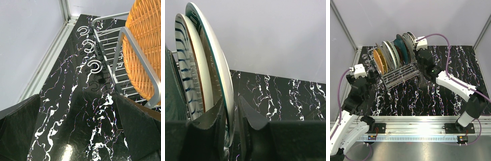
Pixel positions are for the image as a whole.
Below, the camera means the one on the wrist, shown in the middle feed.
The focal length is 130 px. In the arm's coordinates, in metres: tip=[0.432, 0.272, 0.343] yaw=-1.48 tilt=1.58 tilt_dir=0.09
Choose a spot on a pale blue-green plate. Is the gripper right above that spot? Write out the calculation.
Pale blue-green plate: pixel (222, 66)
Going straight down, the gripper lands at: (231, 99)
Gap right in the image ~ -0.012 m
Gap up in the image ~ 0.004 m
Image right, in the arm's axes = (cos(yaw), sin(yaw)) = (cos(-1.48), sin(-1.48)) = (0.091, -0.996)
Image up, in the arm's axes = (-sin(yaw), cos(yaw)) = (0.996, 0.091)
Move = gap right * image right + gap up * image up = -0.012 * (0.091, -0.996) + 0.004 * (0.996, 0.091) = (0.003, 0.012) m
Target = tip + move = (0.432, 0.272) + (0.003, 0.012) = (0.435, 0.284) m
Length of the move = sqrt(0.003**2 + 0.012**2) = 0.012 m
Lined up (within 0.02 m)? 0.012 < 0.02, so yes
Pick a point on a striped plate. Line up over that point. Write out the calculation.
Striped plate: pixel (188, 66)
Going straight down, the gripper lands at: (231, 99)
Gap right in the image ~ -0.089 m
Gap up in the image ~ 0.126 m
Image right, in the arm's axes = (cos(yaw), sin(yaw)) = (cos(-1.48), sin(-1.48)) = (0.091, -0.996)
Image up, in the arm's axes = (-sin(yaw), cos(yaw)) = (0.996, 0.091)
Move = gap right * image right + gap up * image up = -0.089 * (0.091, -0.996) + 0.126 * (0.996, 0.091) = (0.117, 0.100) m
Target = tip + move = (0.432, 0.272) + (0.117, 0.100) = (0.549, 0.372) m
Length of the move = sqrt(0.117**2 + 0.100**2) = 0.154 m
Already lined up (within 0.02 m)? 0.154 >= 0.02, so no
